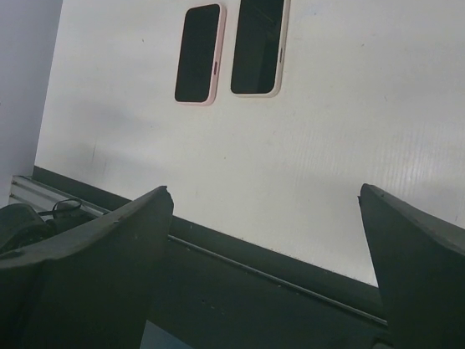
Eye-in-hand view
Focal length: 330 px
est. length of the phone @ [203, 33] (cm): 14.9
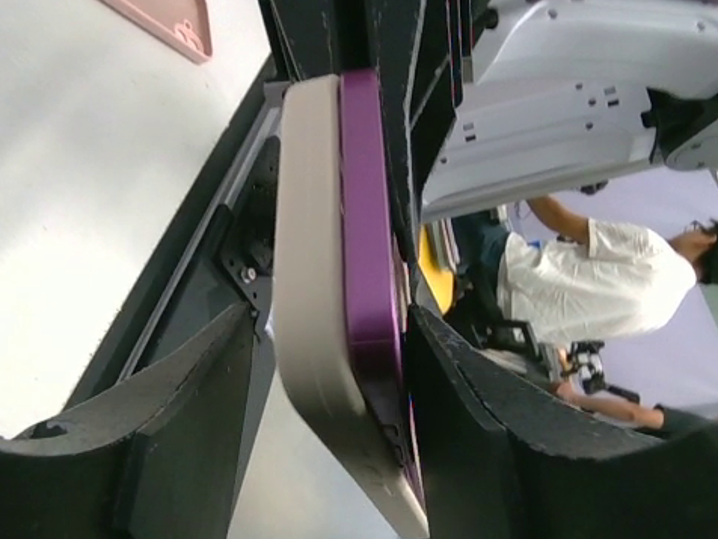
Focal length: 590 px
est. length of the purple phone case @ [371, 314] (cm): 7.7
